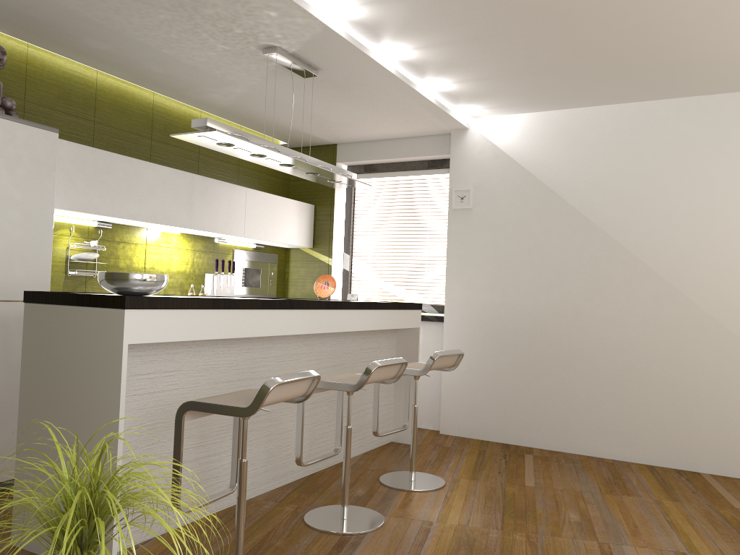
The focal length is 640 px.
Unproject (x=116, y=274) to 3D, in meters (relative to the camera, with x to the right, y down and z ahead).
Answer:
(-1.14, -0.01, 2.88)

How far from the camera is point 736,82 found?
4418 mm

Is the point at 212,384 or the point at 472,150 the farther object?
the point at 472,150

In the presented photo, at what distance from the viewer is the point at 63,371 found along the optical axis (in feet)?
8.99

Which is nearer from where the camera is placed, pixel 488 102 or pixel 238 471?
pixel 238 471

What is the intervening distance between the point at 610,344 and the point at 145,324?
362cm

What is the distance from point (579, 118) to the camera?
514 cm

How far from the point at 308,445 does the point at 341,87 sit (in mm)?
2505

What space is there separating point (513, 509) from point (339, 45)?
9.48ft

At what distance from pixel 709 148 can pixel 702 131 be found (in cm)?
14

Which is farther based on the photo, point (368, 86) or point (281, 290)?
point (281, 290)

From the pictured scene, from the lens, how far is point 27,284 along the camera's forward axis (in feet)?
11.9

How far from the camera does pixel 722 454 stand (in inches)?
180

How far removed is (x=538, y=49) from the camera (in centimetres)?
399

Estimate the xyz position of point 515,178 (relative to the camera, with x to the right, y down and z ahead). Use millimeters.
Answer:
(1219, -832, 5367)

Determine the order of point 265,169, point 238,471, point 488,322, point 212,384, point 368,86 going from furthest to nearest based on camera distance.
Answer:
point 265,169, point 488,322, point 368,86, point 212,384, point 238,471

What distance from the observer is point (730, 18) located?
3462 millimetres

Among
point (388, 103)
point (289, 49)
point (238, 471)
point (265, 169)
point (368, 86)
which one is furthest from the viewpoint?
point (265, 169)

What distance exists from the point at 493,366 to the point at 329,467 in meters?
1.75

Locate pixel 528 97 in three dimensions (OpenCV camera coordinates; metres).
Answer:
(1.22, -1.39, 4.95)

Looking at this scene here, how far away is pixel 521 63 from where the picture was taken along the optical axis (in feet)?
13.9

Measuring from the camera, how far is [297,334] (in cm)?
364

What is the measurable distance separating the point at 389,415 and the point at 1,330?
2.84 metres
